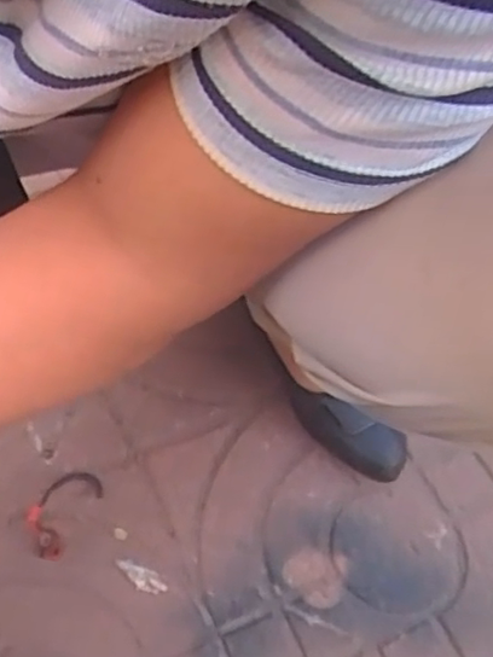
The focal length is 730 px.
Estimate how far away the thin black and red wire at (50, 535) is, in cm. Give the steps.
Endpoints: (96, 476), (38, 553)
True size: about 7.4 cm
Size in pixels = sqrt((96 - 38)^2 + (553 - 476)^2) = 96 px
Distance from the camera = focal length * true size / size in pixels = 730 * 7.4 / 96 = 56.3 cm
